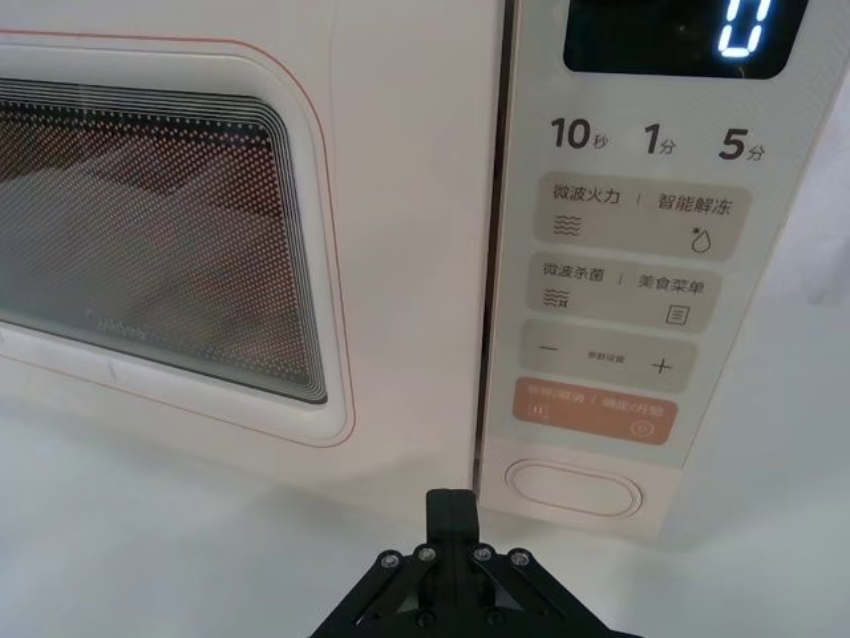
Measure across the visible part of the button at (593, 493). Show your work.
Actual size ≈ 5.7 cm
Endpoints: (506, 473), (641, 504)
Apparent size = √((641 - 506)² + (504 - 473)²) = 139 px
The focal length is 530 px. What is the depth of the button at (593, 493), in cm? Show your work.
Depth = focal length × actual size / apparent size = 530 × 5.7 / 139 = 21.7 cm
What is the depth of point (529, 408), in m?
0.20
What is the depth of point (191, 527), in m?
0.26
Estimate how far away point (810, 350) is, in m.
0.37
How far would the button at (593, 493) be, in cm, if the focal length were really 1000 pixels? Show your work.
Depth = focal length × actual size / apparent size = 1000 × 5.7 / 139 = 41.0 cm
